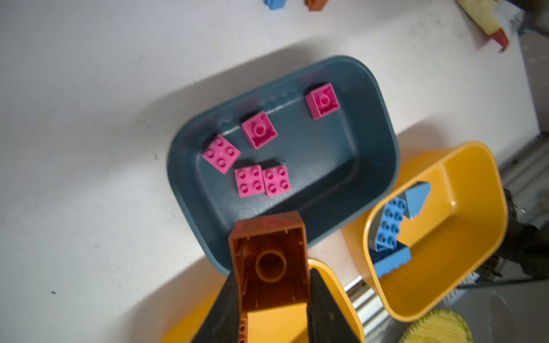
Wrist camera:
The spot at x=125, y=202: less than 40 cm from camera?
Yep
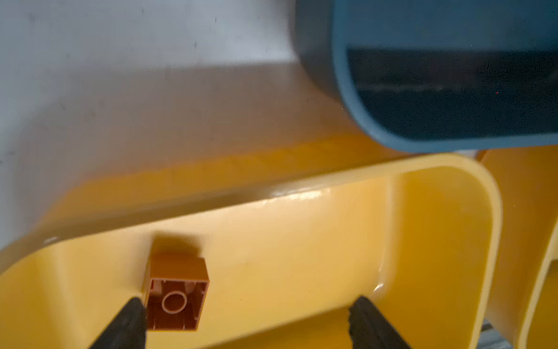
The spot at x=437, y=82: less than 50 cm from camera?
Yep
